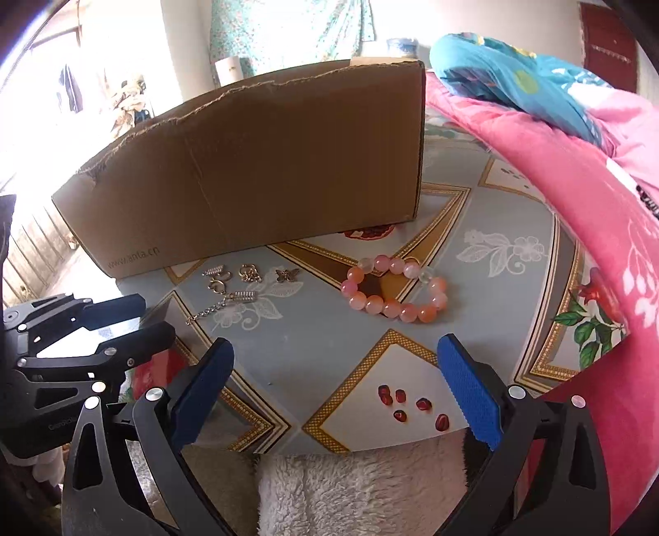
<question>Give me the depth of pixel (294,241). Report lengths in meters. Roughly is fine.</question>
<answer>About 0.21 meters.</answer>
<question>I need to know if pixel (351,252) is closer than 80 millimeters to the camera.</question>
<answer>No.</answer>
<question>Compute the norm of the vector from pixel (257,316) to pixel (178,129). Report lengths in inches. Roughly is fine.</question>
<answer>About 5 inches.</answer>
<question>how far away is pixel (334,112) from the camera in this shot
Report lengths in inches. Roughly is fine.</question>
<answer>About 5 inches.</answer>
